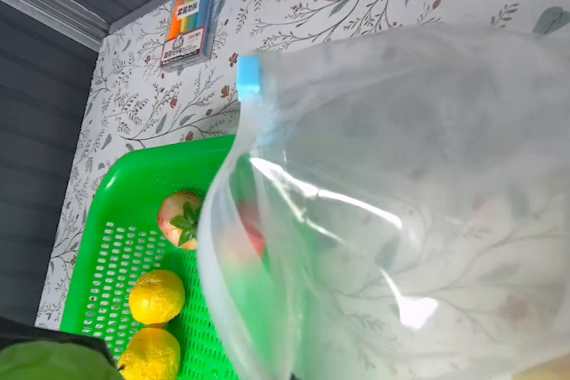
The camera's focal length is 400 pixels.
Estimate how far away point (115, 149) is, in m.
0.631
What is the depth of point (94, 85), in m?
0.743
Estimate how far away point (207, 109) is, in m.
0.502
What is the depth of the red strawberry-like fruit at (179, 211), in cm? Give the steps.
Actual size: about 5.1 cm
Edges: (175, 245), (182, 191)
Apparent size = sqrt((182 - 175)^2 + (245 - 191)^2) = 54 px
Distance = focal length * actual size / apparent size = 400 * 5.1 / 54 = 37.8 cm
